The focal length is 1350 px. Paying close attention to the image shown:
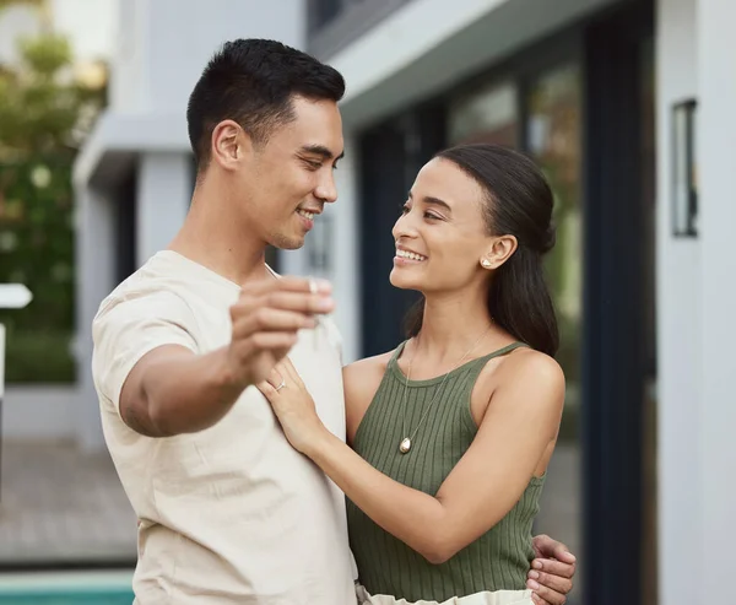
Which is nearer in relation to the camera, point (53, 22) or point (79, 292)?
point (79, 292)

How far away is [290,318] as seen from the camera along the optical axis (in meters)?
1.46

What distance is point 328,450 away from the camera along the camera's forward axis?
6.87ft

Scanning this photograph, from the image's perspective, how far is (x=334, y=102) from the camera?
2.20 m

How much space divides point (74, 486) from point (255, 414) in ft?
28.1

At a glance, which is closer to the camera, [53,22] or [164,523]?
[164,523]

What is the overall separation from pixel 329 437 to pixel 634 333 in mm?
3176

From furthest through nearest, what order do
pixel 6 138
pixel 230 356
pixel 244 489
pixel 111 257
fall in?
pixel 6 138
pixel 111 257
pixel 244 489
pixel 230 356

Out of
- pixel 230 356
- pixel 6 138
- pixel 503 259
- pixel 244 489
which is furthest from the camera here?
pixel 6 138

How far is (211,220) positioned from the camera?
220 cm

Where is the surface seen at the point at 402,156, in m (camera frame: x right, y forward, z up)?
(0.22, 8.52, 0.92)

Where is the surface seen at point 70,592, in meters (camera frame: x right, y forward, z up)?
(-1.44, 6.52, -1.40)

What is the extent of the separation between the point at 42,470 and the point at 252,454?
9694mm

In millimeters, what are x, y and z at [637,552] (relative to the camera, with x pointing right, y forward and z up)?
(1023, 5121, -951)

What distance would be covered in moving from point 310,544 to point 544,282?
0.73 meters

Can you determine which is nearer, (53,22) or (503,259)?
(503,259)

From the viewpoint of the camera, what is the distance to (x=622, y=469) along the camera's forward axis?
5.13 m

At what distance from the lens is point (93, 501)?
9.41 meters

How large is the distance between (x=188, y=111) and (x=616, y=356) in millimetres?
3141

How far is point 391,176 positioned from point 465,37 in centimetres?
297

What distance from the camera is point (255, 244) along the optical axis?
2.22 m

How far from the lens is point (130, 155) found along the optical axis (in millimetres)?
10633

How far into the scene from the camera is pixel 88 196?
13.3 m
